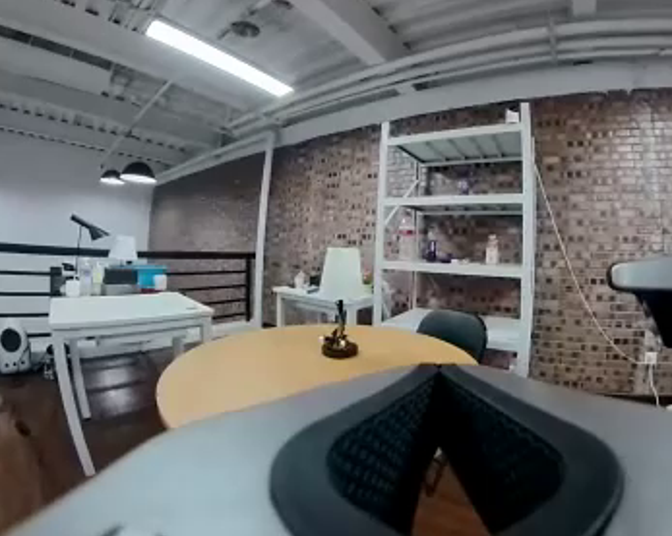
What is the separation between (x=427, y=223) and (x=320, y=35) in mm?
2034

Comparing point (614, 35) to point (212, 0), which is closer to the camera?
point (614, 35)

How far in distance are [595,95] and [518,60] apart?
68.8 centimetres

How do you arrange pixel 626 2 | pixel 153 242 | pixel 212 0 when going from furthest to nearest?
pixel 153 242 > pixel 212 0 > pixel 626 2

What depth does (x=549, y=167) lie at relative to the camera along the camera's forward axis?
5.606 ft

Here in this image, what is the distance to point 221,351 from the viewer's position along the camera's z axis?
3.731ft

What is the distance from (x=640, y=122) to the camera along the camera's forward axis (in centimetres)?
118.7

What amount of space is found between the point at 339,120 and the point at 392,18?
4.386ft

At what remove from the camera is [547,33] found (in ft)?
3.907

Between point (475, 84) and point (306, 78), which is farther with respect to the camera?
point (306, 78)

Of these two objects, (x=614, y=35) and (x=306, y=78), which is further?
(x=306, y=78)

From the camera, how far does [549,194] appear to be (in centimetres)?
173.1

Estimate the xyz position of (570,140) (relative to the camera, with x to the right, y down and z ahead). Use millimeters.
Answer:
(1708, -939, 1572)

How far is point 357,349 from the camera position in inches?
43.91

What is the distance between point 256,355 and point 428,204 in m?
1.300

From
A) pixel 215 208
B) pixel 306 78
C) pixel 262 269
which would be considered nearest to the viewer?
pixel 306 78

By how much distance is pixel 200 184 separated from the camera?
5546 millimetres

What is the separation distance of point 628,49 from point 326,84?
2584 millimetres

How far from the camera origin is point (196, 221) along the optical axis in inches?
220.37

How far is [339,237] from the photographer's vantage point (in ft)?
10.361

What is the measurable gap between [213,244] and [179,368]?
14.789ft

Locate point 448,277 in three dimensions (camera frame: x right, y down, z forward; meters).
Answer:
(0.929, 0.098, 2.334)

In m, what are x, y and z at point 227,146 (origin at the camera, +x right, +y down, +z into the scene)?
(-1.802, -1.871, 4.499)
